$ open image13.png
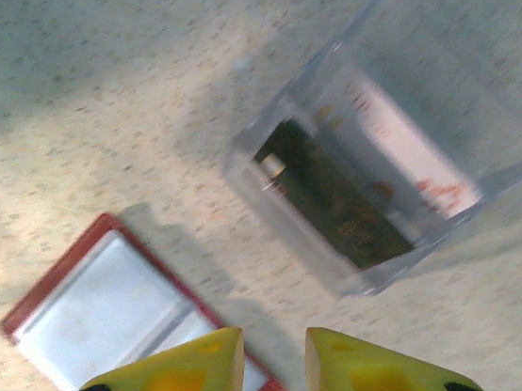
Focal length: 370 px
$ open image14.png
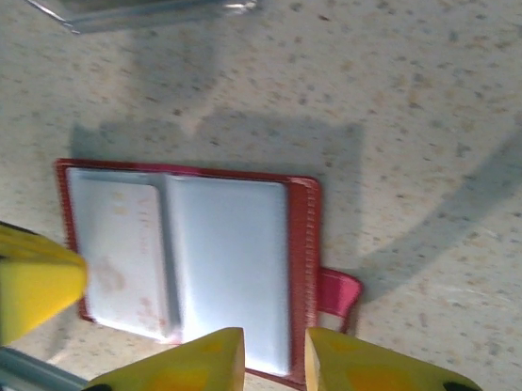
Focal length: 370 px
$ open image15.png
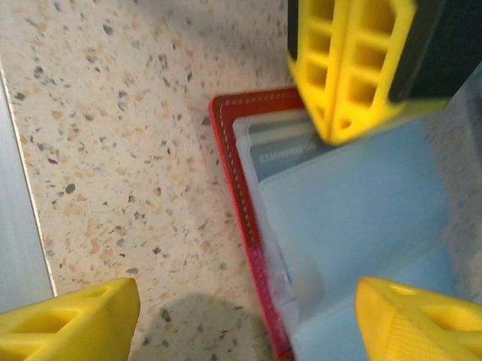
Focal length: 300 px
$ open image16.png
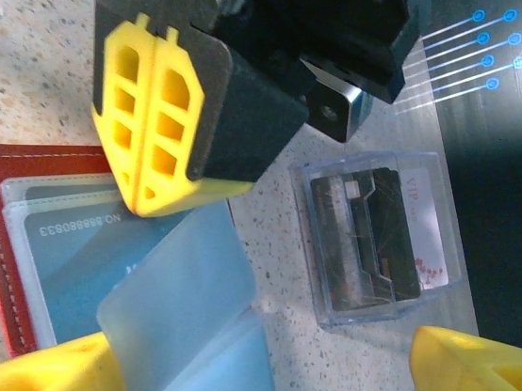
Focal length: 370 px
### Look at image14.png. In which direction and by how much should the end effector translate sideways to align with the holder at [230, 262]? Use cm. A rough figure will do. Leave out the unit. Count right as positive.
-2

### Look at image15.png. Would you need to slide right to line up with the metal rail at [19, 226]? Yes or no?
No

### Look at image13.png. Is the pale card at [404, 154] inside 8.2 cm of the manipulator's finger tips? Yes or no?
No

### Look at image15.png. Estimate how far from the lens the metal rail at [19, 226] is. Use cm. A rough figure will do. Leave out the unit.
9

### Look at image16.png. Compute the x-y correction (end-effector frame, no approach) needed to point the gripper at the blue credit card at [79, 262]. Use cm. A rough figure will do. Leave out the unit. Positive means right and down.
(-6, -1)

